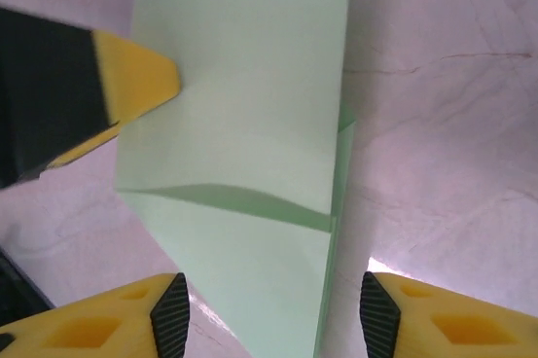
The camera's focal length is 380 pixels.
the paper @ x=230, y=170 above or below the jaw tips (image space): Above.
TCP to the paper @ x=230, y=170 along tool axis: 76 mm.
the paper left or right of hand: Left.
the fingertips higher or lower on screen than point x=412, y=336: Higher.
